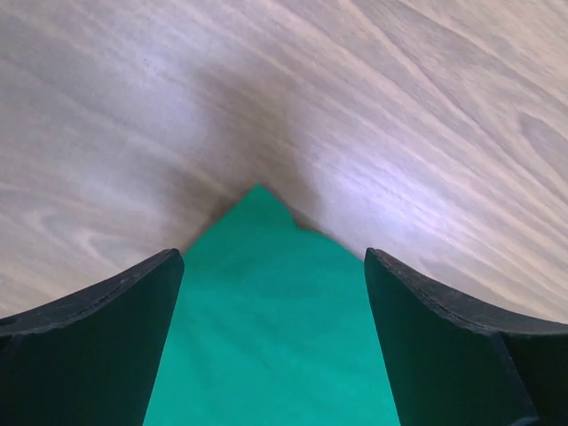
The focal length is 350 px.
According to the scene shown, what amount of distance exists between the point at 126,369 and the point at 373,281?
0.093 metres

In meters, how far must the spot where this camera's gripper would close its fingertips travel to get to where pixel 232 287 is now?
0.055

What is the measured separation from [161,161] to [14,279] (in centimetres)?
9.8

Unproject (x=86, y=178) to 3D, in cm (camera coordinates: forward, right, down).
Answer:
(16.5, -9.6, -1.9)

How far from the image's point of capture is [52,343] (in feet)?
0.226

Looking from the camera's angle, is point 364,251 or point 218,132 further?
point 364,251

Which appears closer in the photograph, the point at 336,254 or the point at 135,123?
the point at 135,123

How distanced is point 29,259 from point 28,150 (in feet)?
0.183

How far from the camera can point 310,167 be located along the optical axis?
0.584ft

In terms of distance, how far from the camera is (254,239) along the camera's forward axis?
186 mm

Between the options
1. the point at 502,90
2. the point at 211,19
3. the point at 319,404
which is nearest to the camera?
the point at 211,19

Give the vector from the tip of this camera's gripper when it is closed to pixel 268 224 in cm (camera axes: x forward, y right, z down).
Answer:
(3.4, -0.4, -1.3)

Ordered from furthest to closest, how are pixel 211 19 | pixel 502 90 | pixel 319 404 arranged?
pixel 319 404, pixel 502 90, pixel 211 19

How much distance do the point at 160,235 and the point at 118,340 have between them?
0.292 feet

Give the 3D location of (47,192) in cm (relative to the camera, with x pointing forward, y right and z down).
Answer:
(16.5, -11.5, -1.2)

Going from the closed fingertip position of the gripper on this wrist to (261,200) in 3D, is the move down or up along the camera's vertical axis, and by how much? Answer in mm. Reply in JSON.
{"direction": "up", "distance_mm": 25}

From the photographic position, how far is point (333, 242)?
19.3 cm

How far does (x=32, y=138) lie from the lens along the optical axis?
15.7 cm

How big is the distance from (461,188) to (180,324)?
176 mm

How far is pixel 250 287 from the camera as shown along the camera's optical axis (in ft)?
0.639

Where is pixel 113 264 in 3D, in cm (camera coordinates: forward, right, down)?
(18.0, -9.1, 2.4)

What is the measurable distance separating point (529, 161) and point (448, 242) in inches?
2.48

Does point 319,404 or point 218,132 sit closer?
point 218,132

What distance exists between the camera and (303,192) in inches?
7.16

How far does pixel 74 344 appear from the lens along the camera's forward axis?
0.076m

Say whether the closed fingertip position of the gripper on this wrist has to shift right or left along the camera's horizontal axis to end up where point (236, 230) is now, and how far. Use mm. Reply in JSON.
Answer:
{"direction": "left", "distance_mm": 20}

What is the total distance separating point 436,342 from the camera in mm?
82
